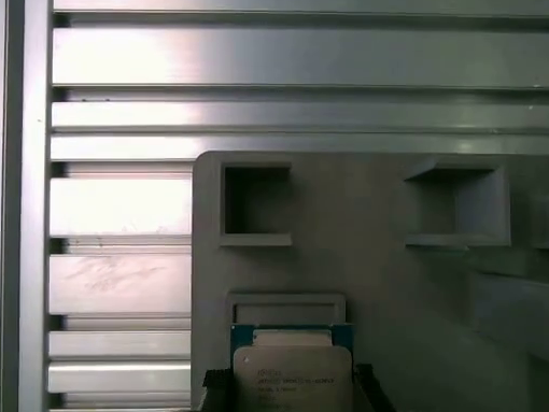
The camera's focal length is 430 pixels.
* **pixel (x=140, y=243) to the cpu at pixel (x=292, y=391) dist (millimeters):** 114
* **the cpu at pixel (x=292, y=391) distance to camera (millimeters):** 150
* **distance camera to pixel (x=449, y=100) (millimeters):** 234
